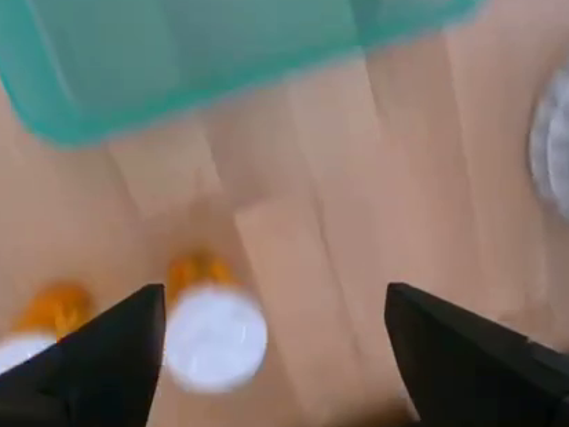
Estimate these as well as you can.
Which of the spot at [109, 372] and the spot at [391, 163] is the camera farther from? The spot at [391, 163].
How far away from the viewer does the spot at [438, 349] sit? 8.2 cm.
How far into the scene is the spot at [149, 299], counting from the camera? 9.2 cm.
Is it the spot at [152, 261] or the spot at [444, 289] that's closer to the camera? The spot at [152, 261].
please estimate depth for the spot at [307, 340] 27.7 cm.
